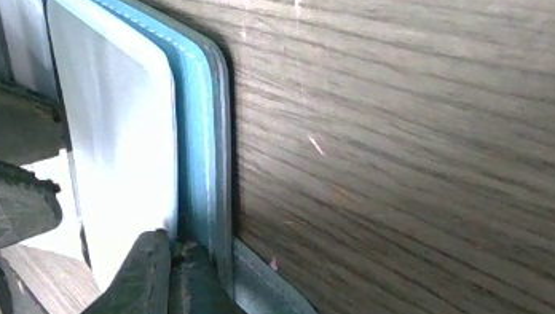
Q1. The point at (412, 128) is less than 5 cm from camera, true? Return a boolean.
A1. False

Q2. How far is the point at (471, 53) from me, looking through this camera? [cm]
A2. 7.8 cm

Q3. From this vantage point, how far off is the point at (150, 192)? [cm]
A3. 14.6 cm

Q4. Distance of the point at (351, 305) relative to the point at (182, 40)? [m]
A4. 0.053 m

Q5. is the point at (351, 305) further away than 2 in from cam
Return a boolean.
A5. True

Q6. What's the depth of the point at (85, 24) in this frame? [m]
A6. 0.146 m

